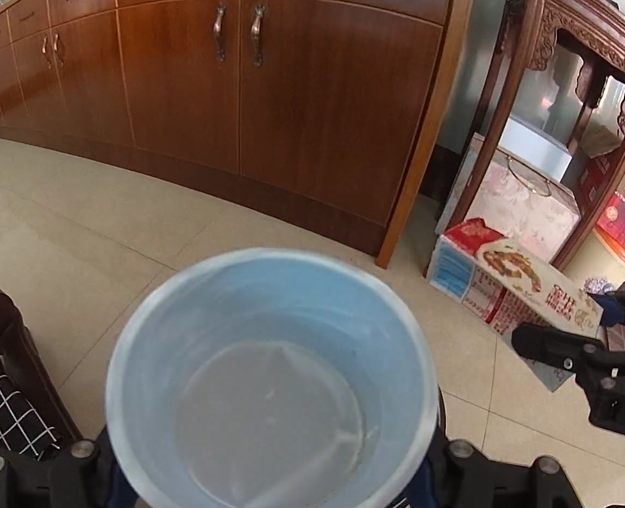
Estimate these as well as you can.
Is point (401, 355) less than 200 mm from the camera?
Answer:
yes
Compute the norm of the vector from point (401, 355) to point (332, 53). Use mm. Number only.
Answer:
603
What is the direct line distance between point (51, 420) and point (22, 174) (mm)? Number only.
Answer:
1167
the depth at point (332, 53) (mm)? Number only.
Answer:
540
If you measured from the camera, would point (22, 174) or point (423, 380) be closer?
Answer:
point (423, 380)
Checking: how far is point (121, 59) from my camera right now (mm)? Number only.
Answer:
682
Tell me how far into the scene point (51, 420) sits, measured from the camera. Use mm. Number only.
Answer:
333
